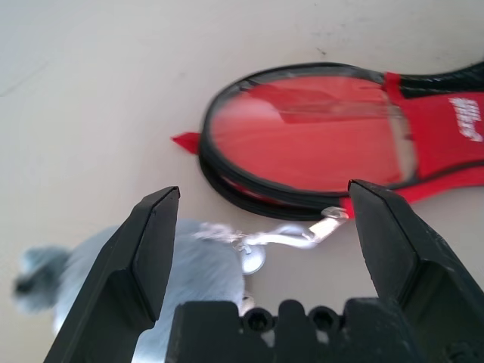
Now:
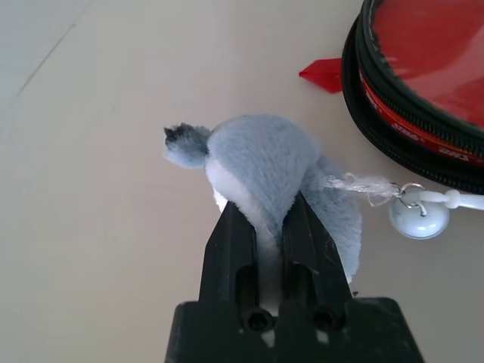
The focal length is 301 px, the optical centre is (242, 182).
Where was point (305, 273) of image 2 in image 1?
on the gripper
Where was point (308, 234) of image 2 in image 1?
on the gripper
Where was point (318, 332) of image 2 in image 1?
on the gripper
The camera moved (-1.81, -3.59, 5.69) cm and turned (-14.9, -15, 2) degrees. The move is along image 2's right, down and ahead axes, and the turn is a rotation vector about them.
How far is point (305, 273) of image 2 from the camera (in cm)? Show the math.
In image 1: it moves with the camera, so can't triangulate
Depth ≈ 7.8 cm
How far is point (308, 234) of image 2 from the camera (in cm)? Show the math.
In image 1: it moves with the camera, so can't triangulate
Depth ≈ 9.1 cm
